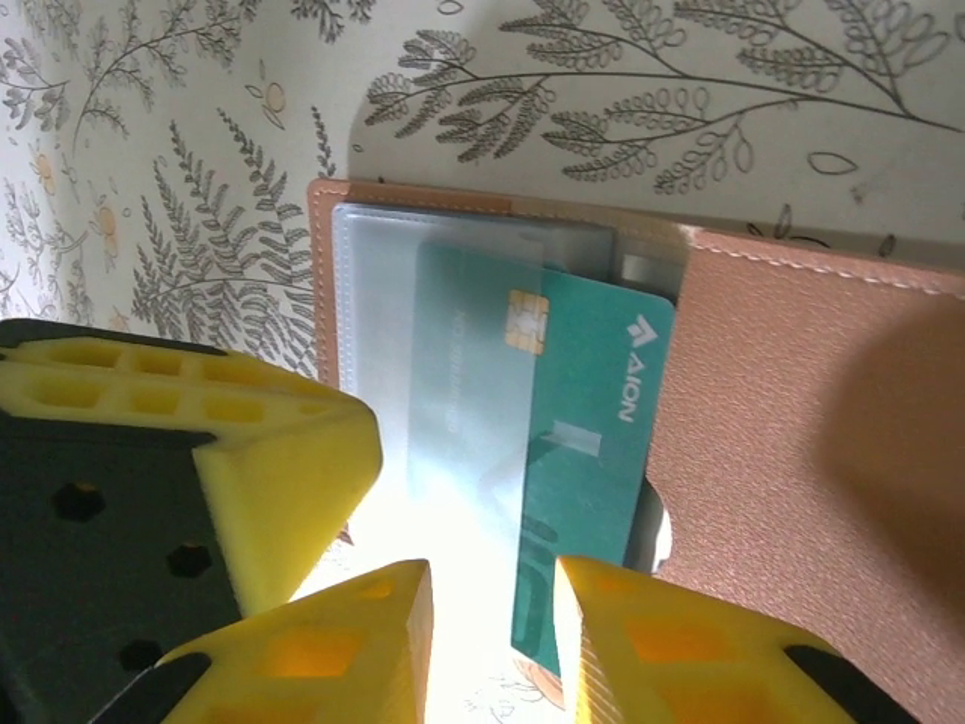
> Are my fingertips within 1 centimetre of the teal card @ (596, 438)? Write 1 for yes and 0 for no.
0
